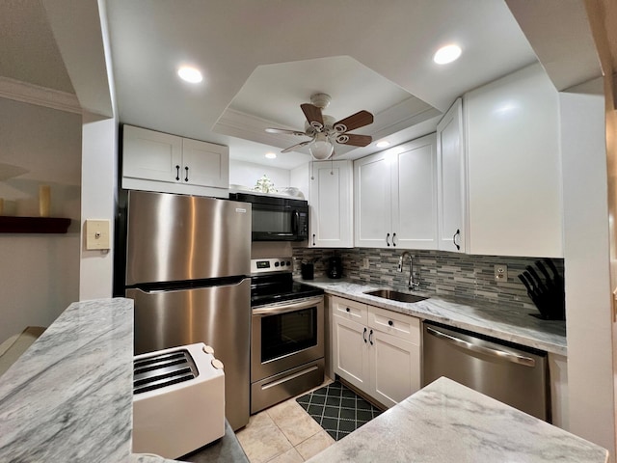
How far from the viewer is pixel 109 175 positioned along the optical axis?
4.42 ft

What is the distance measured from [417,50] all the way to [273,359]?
2175 mm

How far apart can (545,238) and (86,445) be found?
5.58ft

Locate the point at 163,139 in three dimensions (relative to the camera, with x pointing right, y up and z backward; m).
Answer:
(-1.13, 0.72, -2.00)

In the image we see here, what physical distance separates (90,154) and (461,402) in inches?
71.5

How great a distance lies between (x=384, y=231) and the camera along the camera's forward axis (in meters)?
2.39

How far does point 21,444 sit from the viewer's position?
304 mm

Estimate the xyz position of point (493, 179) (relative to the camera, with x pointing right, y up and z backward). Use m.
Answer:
(1.02, 0.28, -1.42)

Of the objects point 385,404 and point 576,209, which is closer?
point 576,209

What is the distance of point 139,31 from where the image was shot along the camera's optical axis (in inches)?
40.6

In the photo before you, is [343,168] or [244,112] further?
[343,168]

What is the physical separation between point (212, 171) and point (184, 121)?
1.58 ft

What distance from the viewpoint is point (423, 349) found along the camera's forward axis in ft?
5.45

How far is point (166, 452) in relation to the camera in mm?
705

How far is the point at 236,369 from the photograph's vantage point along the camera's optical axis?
73.0 inches

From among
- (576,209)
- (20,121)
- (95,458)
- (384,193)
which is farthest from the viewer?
(384,193)

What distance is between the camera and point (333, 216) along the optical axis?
8.91 feet

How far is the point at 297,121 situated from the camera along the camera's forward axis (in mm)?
2111

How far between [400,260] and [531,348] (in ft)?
3.67

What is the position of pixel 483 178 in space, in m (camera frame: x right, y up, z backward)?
(0.99, 0.30, -1.46)

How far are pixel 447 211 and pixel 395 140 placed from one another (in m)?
0.78

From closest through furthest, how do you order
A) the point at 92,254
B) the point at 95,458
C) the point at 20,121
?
the point at 95,458, the point at 92,254, the point at 20,121

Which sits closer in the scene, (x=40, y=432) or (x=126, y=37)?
(x=40, y=432)
